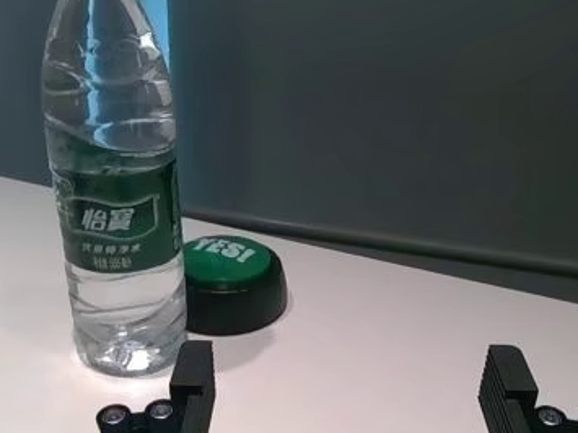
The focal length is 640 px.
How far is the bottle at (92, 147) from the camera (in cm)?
30.5
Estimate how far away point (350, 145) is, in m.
0.979
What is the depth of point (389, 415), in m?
0.348
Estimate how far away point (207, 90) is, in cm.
100.2
